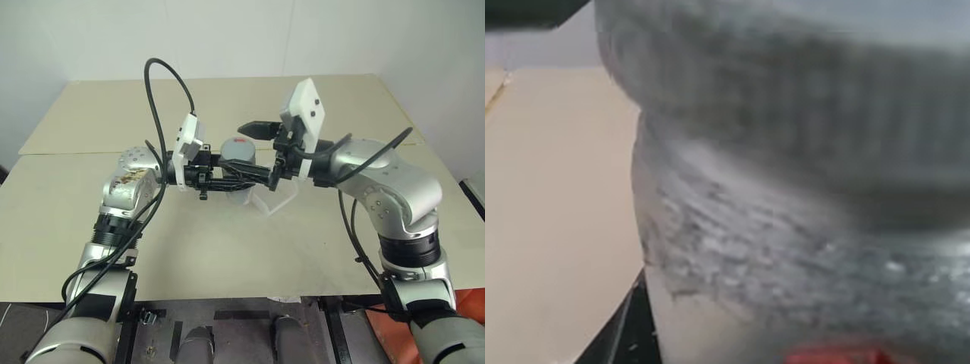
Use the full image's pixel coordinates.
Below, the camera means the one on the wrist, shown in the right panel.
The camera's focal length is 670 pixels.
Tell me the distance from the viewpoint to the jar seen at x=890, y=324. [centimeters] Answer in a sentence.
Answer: The jar seen at x=890, y=324 appears at a camera distance of 5.2 cm.
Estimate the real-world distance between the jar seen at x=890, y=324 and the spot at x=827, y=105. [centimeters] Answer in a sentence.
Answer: The spot at x=827, y=105 lies at a distance from the jar seen at x=890, y=324 of about 1.8 cm.
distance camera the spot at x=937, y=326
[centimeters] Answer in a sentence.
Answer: Measured from the camera, the spot at x=937, y=326 is 5.1 cm away.
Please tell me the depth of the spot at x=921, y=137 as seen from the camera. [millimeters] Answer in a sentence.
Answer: The spot at x=921, y=137 appears at a camera distance of 49 mm.
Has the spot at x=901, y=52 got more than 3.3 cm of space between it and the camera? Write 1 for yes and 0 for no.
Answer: 1
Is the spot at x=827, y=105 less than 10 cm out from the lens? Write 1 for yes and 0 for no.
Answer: 1
